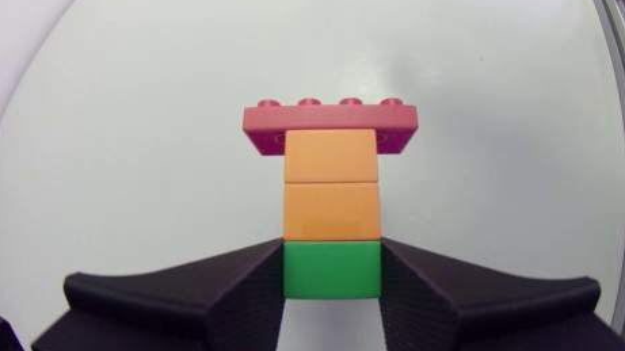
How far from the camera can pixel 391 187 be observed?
0.190 meters

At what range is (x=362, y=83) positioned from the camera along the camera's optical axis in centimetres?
21.8

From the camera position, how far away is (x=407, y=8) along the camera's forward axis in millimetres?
236

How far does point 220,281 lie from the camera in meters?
0.057

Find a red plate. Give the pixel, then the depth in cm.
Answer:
(332, 117), 11.1 cm

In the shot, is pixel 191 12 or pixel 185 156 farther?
pixel 191 12

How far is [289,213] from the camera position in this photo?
104 mm

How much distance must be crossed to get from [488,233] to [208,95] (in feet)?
0.767

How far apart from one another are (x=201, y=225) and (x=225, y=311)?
16.8 centimetres

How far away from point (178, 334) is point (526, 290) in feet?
0.185

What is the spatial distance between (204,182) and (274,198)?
0.185 ft

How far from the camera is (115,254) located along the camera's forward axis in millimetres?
210

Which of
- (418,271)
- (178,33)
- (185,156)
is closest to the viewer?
(418,271)

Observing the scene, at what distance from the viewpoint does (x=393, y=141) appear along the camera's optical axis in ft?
0.385

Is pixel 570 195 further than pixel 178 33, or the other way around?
pixel 178 33

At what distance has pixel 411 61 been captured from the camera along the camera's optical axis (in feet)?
0.713

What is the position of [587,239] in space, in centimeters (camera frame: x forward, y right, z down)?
(15.0, 19.3, 4.9)

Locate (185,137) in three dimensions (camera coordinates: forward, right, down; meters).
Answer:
(0.231, -0.102, -0.029)
